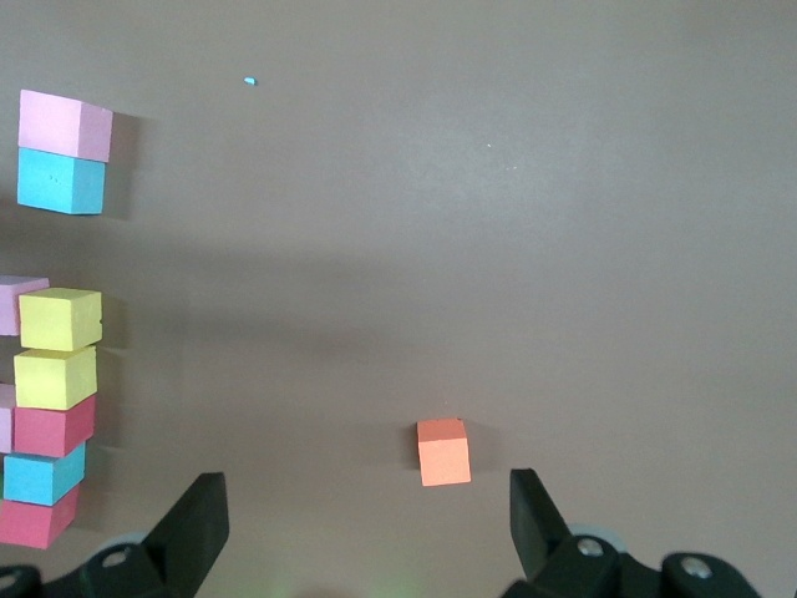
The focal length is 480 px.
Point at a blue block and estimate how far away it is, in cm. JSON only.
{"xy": [59, 183], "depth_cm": 51.9}
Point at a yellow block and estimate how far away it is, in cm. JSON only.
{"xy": [59, 318], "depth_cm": 54.7}
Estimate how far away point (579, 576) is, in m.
0.097
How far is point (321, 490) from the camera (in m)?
0.657
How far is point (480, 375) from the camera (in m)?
0.627
